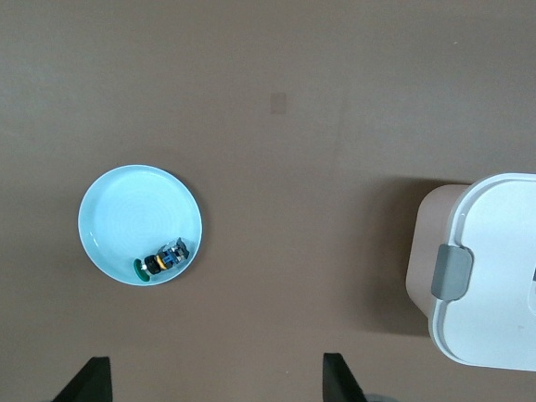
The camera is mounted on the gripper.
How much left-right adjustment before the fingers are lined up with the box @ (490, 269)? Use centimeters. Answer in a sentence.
To line the gripper up with the box @ (490, 269), it needs to move 29.3 cm to the right.
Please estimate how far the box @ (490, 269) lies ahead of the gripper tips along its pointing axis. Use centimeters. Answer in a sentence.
Counting only the direction the gripper points, the box @ (490, 269) is ahead of the jaw tips by 24.3 cm.
